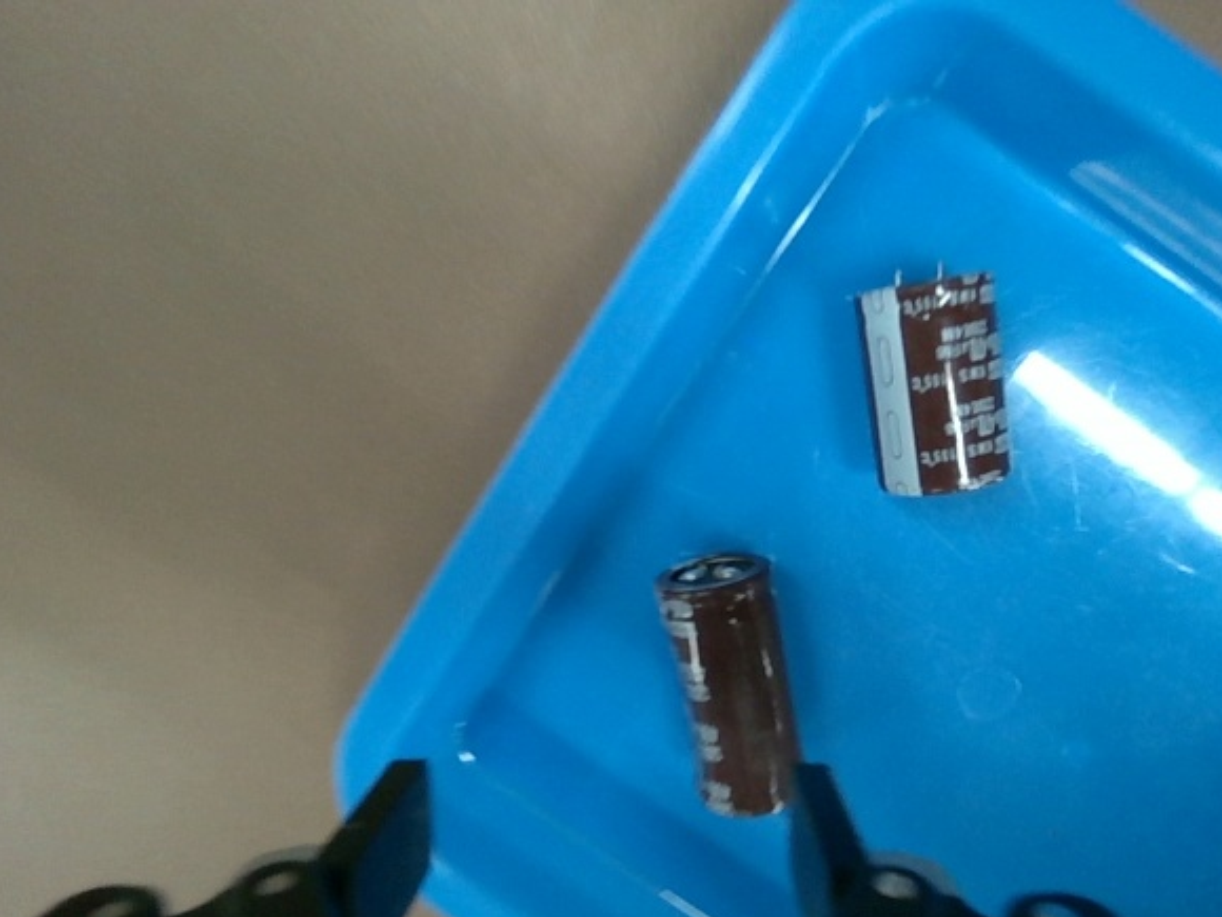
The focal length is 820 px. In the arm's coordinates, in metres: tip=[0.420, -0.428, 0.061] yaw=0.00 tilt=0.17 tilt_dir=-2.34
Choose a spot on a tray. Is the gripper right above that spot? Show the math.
Tray: at (1159, 698)
Spot straight below the gripper: (651, 687)
Offset right in the image: about 0.133 m
Offset up in the image: about 0.001 m
Image right, in the arm's axes = (cos(yaw), sin(yaw)) = (cos(0.00), sin(0.00)) = (1.000, 0.000)
Image up, in the arm's axes = (-sin(yaw), cos(yaw)) = (0.000, 1.000)
Move = offset right * image right + offset up * image up = 0.133 * (1.000, 0.000) + 0.001 * (0.000, 1.000) = (0.133, 0.001) m
New position = tip + move = (0.420, -0.428) + (0.133, 0.001) = (0.553, -0.427) m
Length of the move = sqrt(0.133^2 + 0.001^2) = 0.133 m
Lined up (within 0.02 m)? 0.133 >= 0.02, so no
